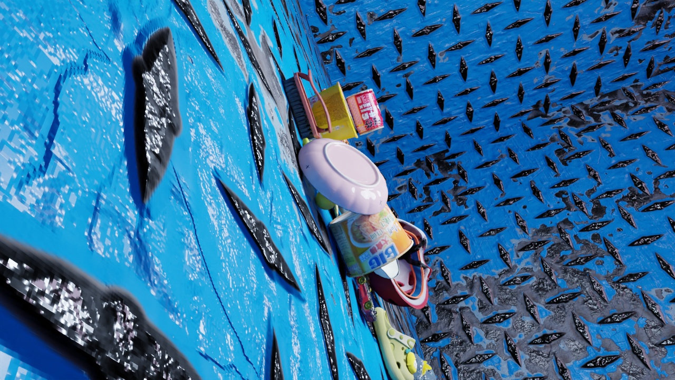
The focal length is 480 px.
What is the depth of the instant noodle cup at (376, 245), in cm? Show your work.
Edge pixels: (345, 266), (412, 239)
Real span ≈ 14.3 cm
Span in the image = √((412 - 345)² + (266 - 239)²) = 72 px
Depth = focal length · real span / span in the image = 480 · 14.3 / 72 = 95.3 cm
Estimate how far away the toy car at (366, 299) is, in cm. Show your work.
Edge pixels: (358, 276), (371, 322)
Real span ≈ 9.8 cm
Span in the image = √((371 - 358)² + (322 - 276)²) = 48 px
Depth = focal length · real span / span in the image = 480 · 9.8 / 48 = 98.0 cm
